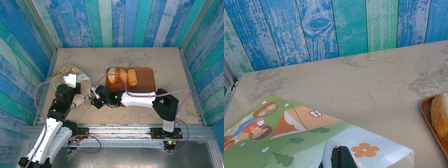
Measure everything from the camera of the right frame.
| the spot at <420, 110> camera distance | 16 in |
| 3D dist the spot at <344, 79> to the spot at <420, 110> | 8 in |
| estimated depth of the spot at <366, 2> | 22 in |
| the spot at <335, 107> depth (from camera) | 18 in |
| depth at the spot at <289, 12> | 22 in |
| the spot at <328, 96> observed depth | 20 in |
